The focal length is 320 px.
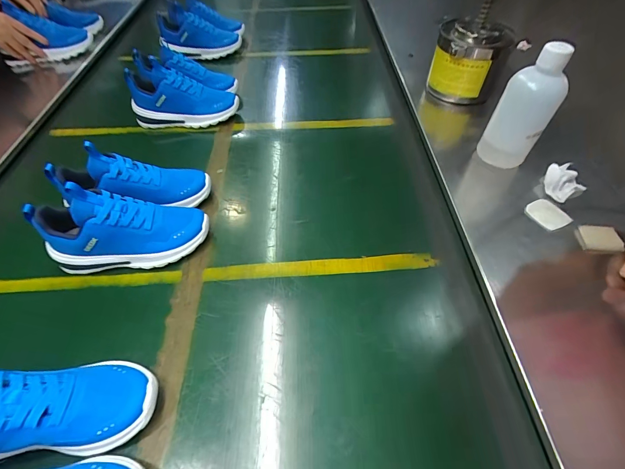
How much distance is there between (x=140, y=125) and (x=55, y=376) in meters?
0.53

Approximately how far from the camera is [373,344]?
38.2 centimetres

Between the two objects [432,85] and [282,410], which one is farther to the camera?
[432,85]

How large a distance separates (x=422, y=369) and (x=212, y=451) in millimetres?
242

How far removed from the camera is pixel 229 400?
0.35m

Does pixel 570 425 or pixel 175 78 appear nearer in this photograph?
pixel 570 425

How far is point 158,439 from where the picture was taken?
0.33 metres

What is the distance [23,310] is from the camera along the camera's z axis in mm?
419

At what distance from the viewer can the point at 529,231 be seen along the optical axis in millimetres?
459

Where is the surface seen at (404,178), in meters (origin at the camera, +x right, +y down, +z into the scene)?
(0.176, -0.108, 0.611)

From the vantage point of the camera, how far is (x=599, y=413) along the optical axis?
405mm

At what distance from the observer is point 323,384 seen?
358mm

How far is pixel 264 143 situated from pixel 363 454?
54.1cm

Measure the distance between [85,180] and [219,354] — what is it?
33.3 cm

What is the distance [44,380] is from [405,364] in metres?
0.37

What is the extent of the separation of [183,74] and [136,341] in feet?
1.74

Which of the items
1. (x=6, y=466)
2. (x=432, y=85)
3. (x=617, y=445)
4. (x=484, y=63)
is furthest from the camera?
(x=432, y=85)

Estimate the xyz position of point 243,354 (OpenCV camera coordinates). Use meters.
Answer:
(-0.083, 0.144, 0.382)

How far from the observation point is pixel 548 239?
0.45m

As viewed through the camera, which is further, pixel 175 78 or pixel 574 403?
pixel 175 78

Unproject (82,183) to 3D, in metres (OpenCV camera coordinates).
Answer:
(-0.343, -0.075, 0.474)

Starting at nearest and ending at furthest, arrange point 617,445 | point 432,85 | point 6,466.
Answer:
point 6,466
point 617,445
point 432,85

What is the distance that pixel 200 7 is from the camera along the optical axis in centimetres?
87.0
